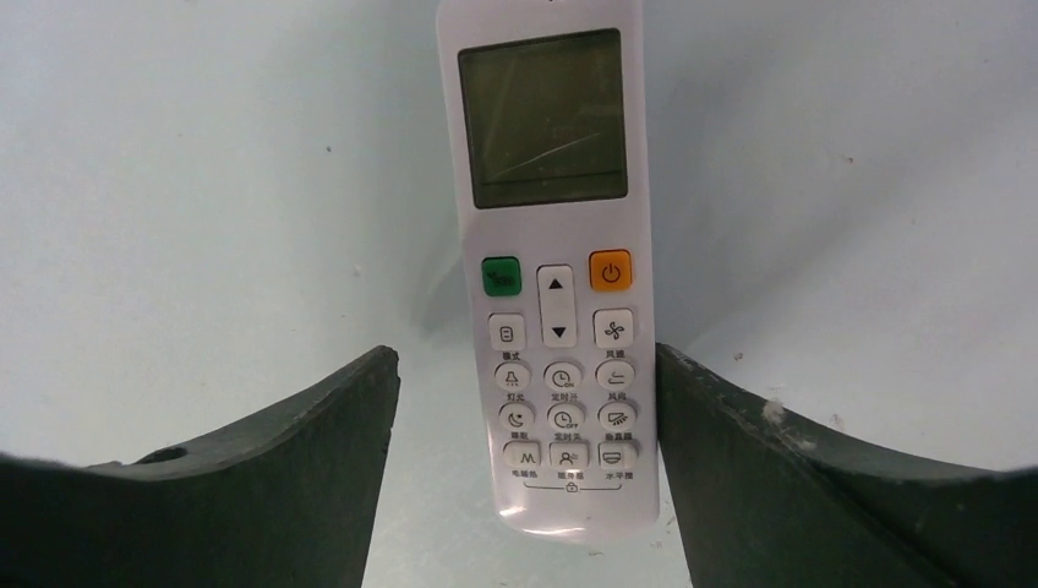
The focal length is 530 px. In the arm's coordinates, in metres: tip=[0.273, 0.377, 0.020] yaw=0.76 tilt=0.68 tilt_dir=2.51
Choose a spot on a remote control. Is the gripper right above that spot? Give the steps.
Remote control: pixel (539, 55)
Where the gripper would land: (521, 356)
Offset right in the image ~ 0.007 m
Offset up in the image ~ 0.074 m
Image right, in the arm's axes = (cos(yaw), sin(yaw)) = (cos(0.76), sin(0.76)) = (0.725, 0.689)
Image up, in the arm's axes = (-sin(yaw), cos(yaw)) = (-0.689, 0.725)
Move = offset right * image right + offset up * image up = 0.007 * (0.725, 0.689) + 0.074 * (-0.689, 0.725) = (-0.046, 0.058) m
Target = tip + move = (0.273, 0.377) + (-0.046, 0.058) = (0.227, 0.435) m
Distance to move = sqrt((-0.046)**2 + 0.058**2) = 0.074 m
Lined up (within 0.02 m)? 0.074 >= 0.02, so no
